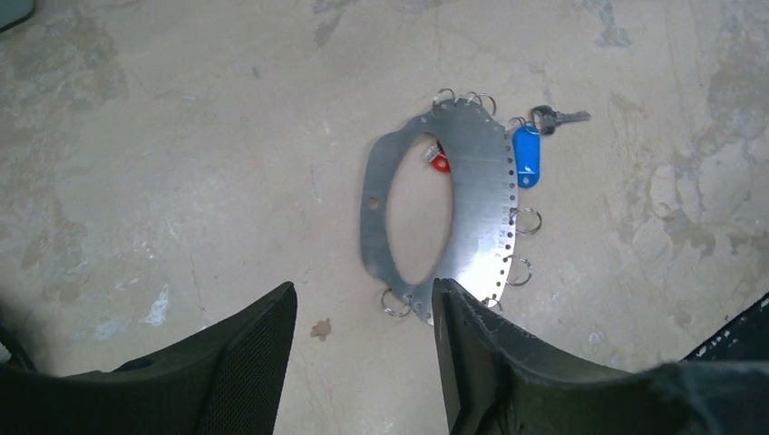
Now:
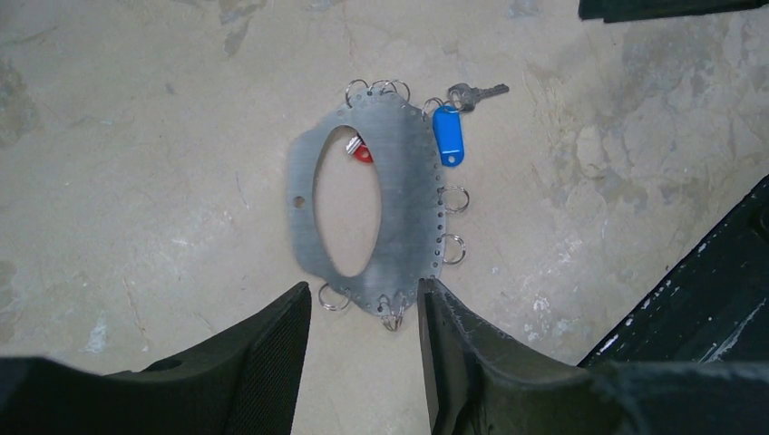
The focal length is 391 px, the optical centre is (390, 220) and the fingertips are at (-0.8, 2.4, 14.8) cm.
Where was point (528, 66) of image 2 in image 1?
[612, 96]
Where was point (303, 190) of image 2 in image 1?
[378, 192]
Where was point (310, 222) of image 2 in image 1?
[380, 225]
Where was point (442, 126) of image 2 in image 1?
[522, 146]
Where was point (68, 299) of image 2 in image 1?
[134, 269]
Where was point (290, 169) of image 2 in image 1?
[367, 168]
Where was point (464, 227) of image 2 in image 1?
[530, 250]
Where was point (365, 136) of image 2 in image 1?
[446, 146]
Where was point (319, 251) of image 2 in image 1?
[385, 255]
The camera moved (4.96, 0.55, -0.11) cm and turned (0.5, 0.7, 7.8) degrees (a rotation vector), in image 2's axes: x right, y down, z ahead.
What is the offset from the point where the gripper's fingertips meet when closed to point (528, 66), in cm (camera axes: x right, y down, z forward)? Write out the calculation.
Same point in image 1: (612, 96)
Lens distortion: small
With the camera's turn undone = (612, 96) rotated by (-0.5, -0.7, -7.8) degrees = (587, 72)
Shift in x = 587 - 528 = 59 px
Pixels from centre = 587 - 390 = 197 px
Depth = (focal length * move right - pixels from centre * move ahead) / shift = (391 * 4.96 - 197 * (-0.11)) / 59 = (1939.36 - (-21.67)) / 59 = 1961.03 / 59 = 33.2 cm
Right of the camera = (x - centre x) * depth / focal length = (528 - 390) * 33.2 / 391 = 11.7 cm
Down from the camera = (y - centre y) * depth / focal length = (66 - 220) * 33.2 / 391 = -13.1 cm
From the fingertips = (right, down, depth) - fingertips = (11.7, -13.1, 33.2) - (-0.8, 2.4, 14.8) = (12.5, -15.5, 18.4) cm
Between the fingers? no
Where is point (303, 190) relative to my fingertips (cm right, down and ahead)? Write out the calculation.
Same point in image 1: (378, 192)
Lens distortion: small
With the camera's turn undone = (378, 192) rotated by (-0.5, -0.7, -7.8) degrees = (370, 198)
Shift in x = 370 - 303 = 67 px
Pixels from centre = 370 - 390 = -20 px
Depth = (focal length * move right - pixels from centre * move ahead) / shift = (391 * 4.96 - (-20) * (-0.11)) / 67 = (1939.36 - 2.2) / 67 = 1937.16 / 67 = 28.9 cm
Right of the camera = (x - centre x) * depth / focal length = (303 - 390) * 28.9 / 391 = -6.4 cm
Down from the camera = (y - centre y) * depth / focal length = (190 - 220) * 28.9 / 391 = -2.2 cm
From the fingertips = (right, down, depth) - fingertips = (-6.4, -2.2, 28.9) - (-0.8, 2.4, 14.8) = (-5.6, -4.6, 14.1) cm
Between the fingers? no
